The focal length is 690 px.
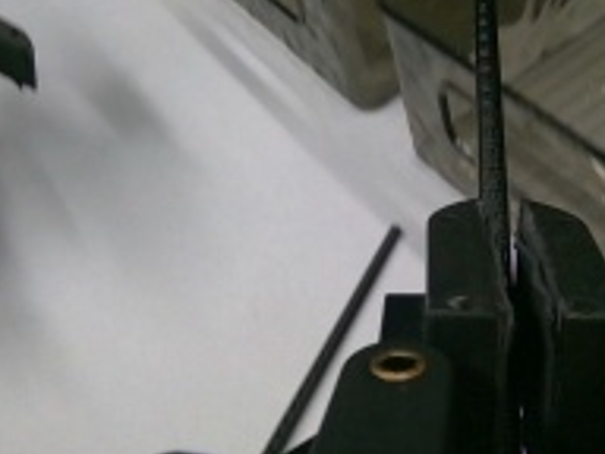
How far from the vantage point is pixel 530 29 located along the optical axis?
285 mm

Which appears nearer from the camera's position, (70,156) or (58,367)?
(58,367)

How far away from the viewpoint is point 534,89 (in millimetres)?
287

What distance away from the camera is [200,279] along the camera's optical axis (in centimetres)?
27.9

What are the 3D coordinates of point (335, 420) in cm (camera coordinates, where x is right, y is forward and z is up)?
(0.3, 6.2, -1.7)

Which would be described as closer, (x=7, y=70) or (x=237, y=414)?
(x=237, y=414)

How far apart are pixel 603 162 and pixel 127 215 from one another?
211mm

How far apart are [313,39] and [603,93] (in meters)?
0.129

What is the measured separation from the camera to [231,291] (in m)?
0.270

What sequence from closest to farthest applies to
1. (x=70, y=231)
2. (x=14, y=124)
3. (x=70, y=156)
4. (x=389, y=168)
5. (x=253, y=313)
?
(x=253, y=313), (x=389, y=168), (x=70, y=231), (x=70, y=156), (x=14, y=124)

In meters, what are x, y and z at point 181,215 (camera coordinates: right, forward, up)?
(-0.049, 0.303, 0.005)

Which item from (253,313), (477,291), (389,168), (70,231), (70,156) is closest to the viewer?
(477,291)

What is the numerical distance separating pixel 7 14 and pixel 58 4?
1.29 inches

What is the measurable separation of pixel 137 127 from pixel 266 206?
0.093 m

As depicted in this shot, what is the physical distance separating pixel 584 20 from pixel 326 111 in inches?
5.04

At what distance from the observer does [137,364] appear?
0.264 metres

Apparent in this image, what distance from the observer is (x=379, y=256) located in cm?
25.7

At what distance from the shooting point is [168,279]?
0.283 m

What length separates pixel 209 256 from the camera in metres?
0.285

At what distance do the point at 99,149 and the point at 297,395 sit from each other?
0.564 ft

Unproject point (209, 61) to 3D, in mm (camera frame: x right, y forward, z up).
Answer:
(-46, 363, 85)

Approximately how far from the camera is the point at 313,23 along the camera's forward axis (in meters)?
0.291

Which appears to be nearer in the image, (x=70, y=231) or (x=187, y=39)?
(x=70, y=231)
